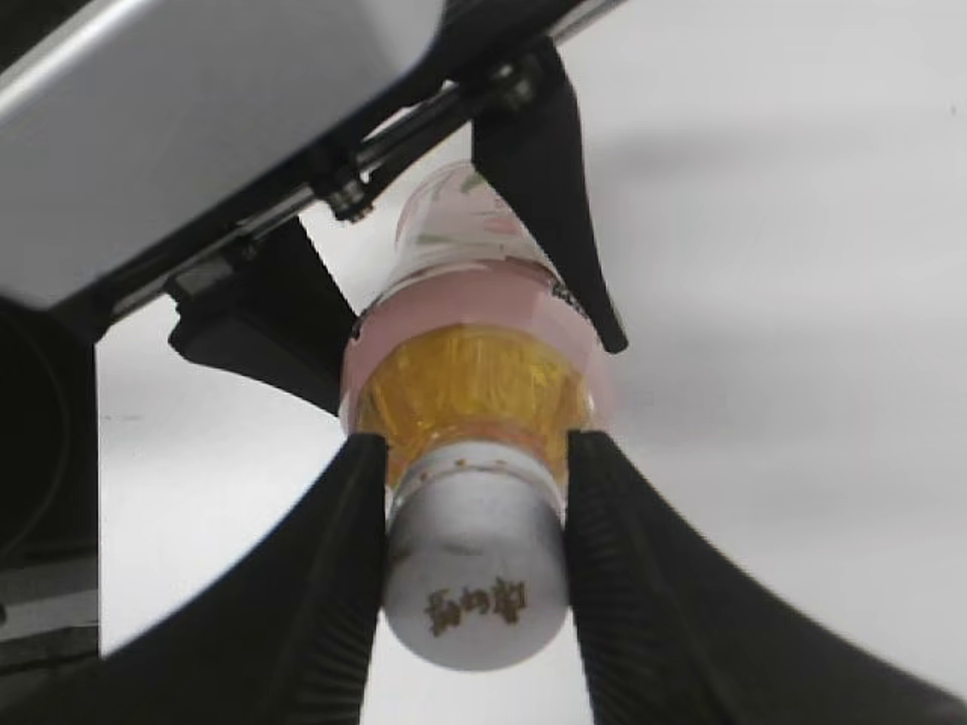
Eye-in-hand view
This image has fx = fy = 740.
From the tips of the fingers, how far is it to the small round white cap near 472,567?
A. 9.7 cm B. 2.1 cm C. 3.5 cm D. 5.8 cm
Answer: B.
